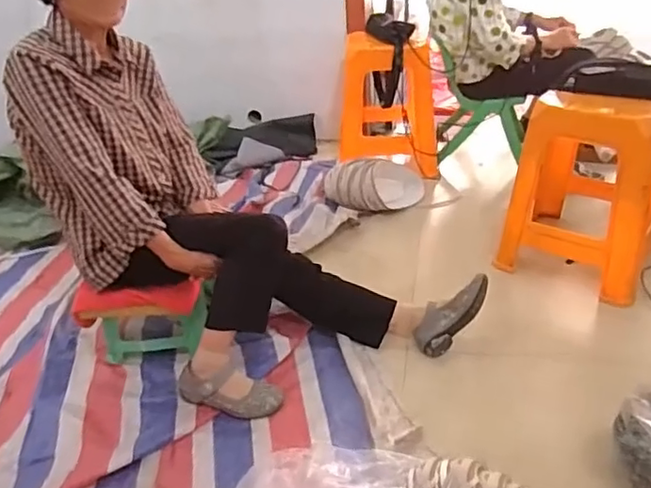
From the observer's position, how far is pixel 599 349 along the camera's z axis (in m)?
1.495

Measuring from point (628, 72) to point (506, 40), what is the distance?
64.4 centimetres

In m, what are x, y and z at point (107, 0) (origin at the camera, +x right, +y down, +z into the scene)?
(-0.432, -0.485, 1.191)

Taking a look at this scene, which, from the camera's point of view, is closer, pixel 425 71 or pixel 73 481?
pixel 73 481

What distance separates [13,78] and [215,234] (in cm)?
47.5

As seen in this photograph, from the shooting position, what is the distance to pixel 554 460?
116.3 cm

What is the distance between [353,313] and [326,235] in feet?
1.457

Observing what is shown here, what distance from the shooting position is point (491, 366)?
1433 mm

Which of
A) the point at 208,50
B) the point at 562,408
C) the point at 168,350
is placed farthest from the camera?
the point at 208,50

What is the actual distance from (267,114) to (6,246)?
1216mm

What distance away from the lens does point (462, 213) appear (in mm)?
2066

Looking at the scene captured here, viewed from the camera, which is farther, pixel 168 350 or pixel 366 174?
pixel 366 174

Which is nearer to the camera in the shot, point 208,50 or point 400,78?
point 400,78

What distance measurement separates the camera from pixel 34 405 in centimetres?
132.4

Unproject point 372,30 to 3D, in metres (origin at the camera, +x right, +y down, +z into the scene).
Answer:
(0.179, -0.804, 2.210)

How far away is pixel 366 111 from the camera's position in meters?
2.472

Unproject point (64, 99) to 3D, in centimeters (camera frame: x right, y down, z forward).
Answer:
(-49.6, -27.6, 114.2)

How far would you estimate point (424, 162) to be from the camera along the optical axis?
2268 mm

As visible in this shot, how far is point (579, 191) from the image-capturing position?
1.852 metres

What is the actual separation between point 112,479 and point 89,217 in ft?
1.706

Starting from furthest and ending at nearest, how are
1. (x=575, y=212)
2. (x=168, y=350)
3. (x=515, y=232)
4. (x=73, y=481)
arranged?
(x=575, y=212)
(x=515, y=232)
(x=168, y=350)
(x=73, y=481)

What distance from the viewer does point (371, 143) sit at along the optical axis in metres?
2.369

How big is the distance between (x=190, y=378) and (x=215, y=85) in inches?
69.49
